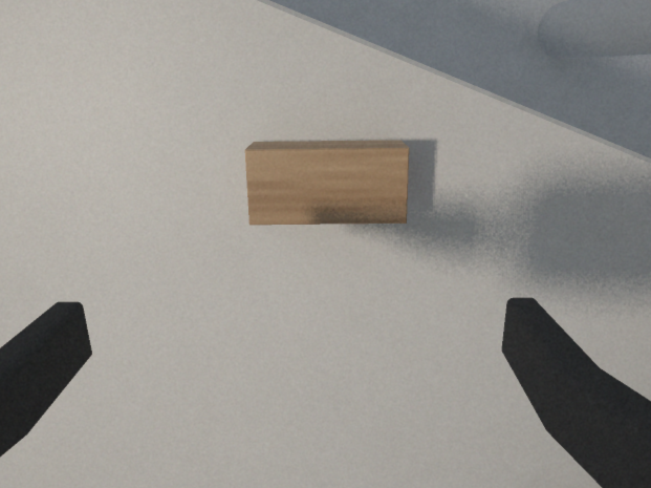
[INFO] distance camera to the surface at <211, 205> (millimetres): 237
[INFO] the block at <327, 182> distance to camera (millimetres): 208
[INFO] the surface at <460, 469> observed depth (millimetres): 282
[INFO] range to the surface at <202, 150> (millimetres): 230
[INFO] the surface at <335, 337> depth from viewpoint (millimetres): 258
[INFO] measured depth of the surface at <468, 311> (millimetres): 253
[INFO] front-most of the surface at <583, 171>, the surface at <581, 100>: surface at <583, 171>
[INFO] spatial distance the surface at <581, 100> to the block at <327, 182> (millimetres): 859
